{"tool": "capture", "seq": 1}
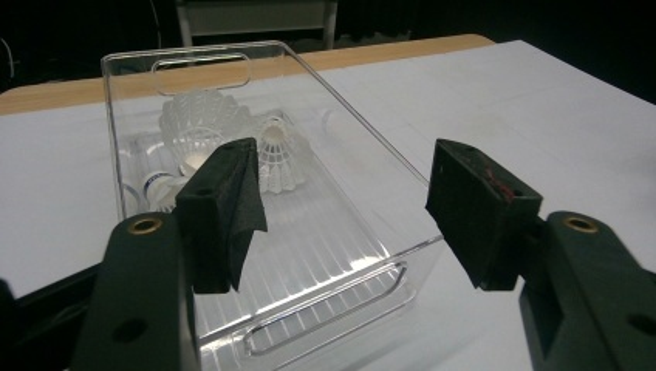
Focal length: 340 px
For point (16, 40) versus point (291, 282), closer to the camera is point (291, 282).
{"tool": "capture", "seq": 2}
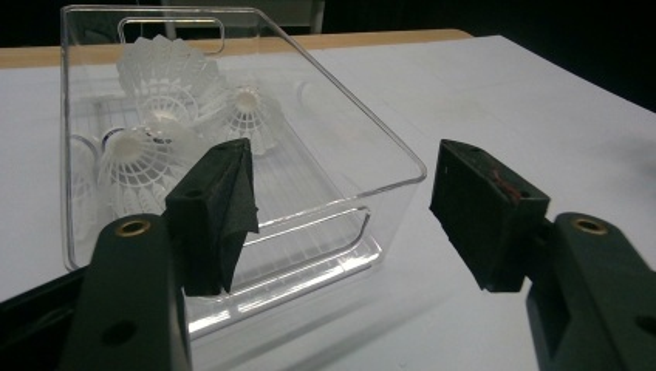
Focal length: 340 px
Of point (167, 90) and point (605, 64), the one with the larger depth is point (605, 64).
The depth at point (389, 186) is 160 mm.
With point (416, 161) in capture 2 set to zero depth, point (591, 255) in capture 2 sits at -115 mm.
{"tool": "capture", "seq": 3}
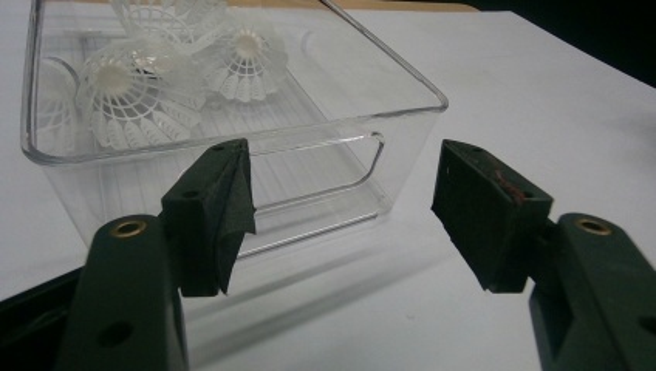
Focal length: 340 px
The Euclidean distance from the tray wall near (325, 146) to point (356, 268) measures 71 mm.
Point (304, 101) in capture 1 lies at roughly 318 mm from the camera.
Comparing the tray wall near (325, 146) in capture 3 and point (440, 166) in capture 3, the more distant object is the tray wall near (325, 146) in capture 3.
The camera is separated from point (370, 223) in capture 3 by 196 mm.
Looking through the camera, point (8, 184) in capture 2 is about 220 mm away.
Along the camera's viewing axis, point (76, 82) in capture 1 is 409 mm out.
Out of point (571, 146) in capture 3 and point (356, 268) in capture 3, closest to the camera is point (356, 268) in capture 3.
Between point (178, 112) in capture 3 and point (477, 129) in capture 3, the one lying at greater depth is point (477, 129) in capture 3.
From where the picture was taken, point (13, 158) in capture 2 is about 236 mm away.
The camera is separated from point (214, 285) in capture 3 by 80 mm.
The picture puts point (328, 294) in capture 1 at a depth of 149 mm.
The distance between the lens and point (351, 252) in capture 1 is 249 mm.
